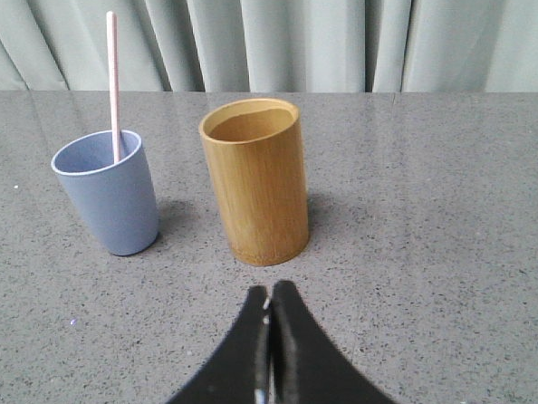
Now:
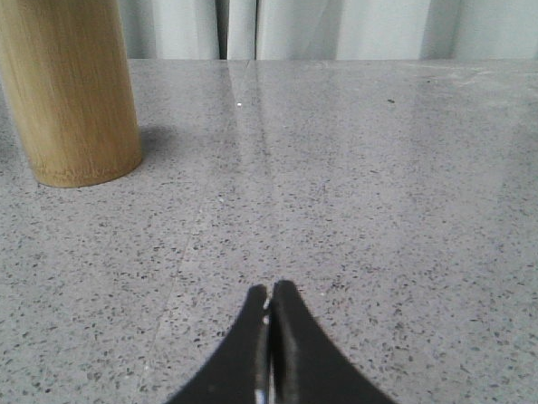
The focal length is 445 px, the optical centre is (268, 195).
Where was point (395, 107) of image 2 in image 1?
out of view
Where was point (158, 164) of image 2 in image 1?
[322, 243]
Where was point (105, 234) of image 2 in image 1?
hidden
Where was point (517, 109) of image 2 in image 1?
out of view
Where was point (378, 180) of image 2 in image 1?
[526, 284]
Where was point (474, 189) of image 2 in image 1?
out of view
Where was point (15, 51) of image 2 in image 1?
[230, 182]
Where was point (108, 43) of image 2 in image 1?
[294, 167]
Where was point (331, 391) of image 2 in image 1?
on the gripper
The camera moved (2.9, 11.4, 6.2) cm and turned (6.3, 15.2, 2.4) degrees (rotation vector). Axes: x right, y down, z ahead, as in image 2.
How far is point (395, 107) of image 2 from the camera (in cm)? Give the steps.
In image 1: out of view, so can't triangulate
Depth ≈ 46.1 cm
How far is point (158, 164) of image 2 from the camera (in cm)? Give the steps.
In image 1: (322, 243)
Lens distortion: small
With the camera's turn undone = (322, 243) rotated by (-6.3, -15.2, -2.4) degrees = (206, 294)
Shift in y = 294 − 164 = 130 px
Pixels from centre = 294 − 195 = 99 px
Depth = (focal length × move down − pixels from centre × move ahead) ÷ shift = (445 × 11.4 − 99 × 6.2) ÷ 130 = (5073 − 613.8) ÷ 130 = 4459.2 ÷ 130 = 34.3 cm
